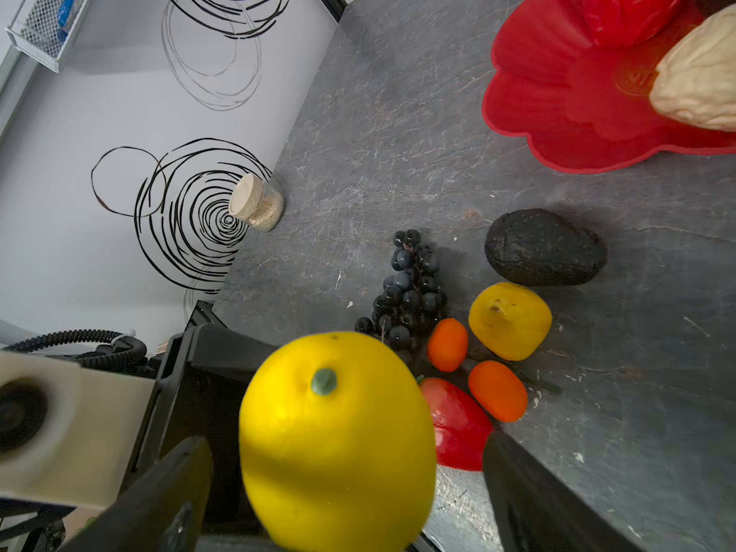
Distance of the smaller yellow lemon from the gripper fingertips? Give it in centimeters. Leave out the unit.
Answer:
17.5
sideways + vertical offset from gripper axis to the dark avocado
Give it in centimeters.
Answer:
right by 14.4, then up by 0.4
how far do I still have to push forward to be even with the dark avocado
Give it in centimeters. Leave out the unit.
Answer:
14.0
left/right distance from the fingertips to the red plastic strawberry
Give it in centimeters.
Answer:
right by 8.4
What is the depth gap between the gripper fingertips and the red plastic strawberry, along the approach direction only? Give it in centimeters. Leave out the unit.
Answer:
9.5
